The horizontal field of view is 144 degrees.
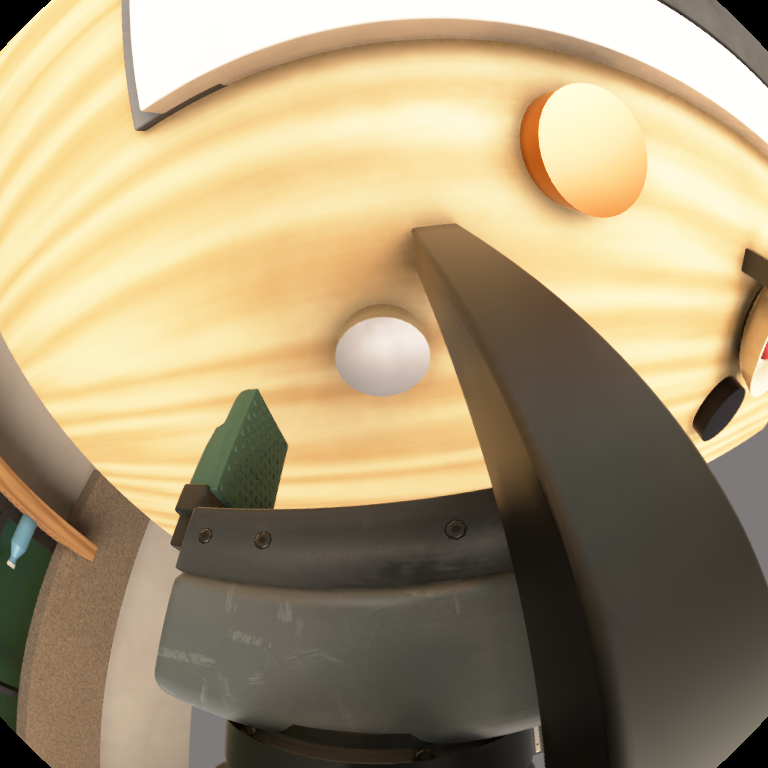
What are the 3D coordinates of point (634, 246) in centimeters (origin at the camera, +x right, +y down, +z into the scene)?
(17.1, -9.4, 14.4)

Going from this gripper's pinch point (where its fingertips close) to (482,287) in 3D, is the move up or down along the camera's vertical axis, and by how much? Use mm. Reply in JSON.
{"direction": "up", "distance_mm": 33}

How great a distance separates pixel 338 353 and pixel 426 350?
0.05 m

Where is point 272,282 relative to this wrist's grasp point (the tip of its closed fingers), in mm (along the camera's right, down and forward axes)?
(-61, -69, 33)

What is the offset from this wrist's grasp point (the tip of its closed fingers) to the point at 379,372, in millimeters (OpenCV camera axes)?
(1, -16, 53)

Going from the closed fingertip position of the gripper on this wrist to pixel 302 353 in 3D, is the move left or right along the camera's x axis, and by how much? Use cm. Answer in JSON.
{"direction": "left", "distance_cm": 5.0}

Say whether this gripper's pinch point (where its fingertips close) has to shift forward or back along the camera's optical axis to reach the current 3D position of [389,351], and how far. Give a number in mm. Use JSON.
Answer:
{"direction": "forward", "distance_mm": 44}

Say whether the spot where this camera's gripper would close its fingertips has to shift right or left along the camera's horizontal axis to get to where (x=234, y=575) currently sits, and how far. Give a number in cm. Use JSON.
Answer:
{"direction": "left", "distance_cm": 3.0}

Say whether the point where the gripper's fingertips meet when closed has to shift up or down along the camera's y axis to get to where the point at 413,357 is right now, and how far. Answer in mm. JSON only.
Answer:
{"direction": "up", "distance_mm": 25}

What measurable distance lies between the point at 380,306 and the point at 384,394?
0.06 m

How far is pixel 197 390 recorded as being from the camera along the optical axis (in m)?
0.21

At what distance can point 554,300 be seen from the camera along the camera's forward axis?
61mm

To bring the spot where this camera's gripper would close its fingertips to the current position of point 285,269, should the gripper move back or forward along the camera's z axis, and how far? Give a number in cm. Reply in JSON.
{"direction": "forward", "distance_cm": 2.9}

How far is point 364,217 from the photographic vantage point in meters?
0.14

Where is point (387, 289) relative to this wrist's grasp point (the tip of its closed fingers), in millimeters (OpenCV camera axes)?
(6, -63, 39)

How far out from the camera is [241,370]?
20.2cm

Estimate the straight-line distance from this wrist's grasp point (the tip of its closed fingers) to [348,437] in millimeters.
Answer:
123

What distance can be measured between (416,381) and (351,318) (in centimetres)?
5.5

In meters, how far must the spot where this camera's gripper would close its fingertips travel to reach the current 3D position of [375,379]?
0.06

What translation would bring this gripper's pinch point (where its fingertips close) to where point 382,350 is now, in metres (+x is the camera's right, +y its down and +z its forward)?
(0.003, -0.028, 0.044)
